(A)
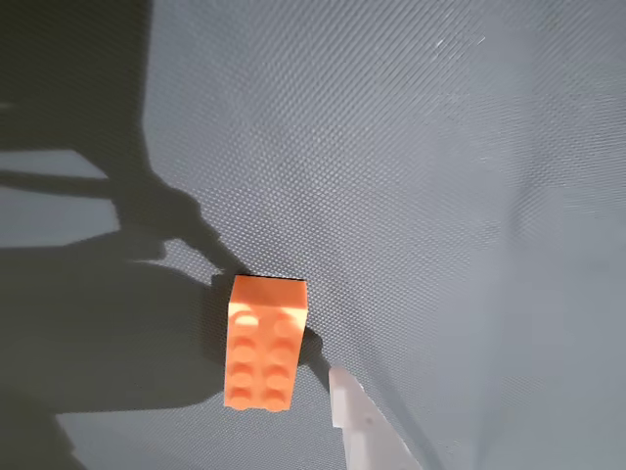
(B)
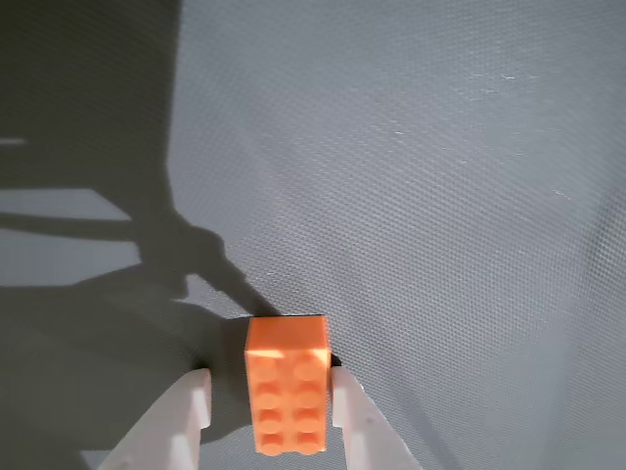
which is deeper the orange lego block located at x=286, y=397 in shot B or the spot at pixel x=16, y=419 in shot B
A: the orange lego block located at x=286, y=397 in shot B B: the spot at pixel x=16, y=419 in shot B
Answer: B
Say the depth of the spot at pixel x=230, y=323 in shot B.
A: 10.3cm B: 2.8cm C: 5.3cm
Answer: A
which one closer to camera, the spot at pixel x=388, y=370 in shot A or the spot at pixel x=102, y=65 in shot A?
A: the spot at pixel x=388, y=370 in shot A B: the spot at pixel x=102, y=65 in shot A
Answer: B
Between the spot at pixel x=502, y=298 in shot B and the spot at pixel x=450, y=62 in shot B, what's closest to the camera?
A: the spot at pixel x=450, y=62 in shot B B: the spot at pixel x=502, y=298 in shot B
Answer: A
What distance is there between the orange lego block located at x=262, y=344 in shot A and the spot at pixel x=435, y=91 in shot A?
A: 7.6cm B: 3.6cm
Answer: A
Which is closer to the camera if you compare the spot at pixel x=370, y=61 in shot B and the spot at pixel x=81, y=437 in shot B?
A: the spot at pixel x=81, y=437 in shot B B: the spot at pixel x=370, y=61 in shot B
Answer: B
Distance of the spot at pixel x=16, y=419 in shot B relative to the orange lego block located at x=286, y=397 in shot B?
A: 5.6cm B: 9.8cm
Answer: B
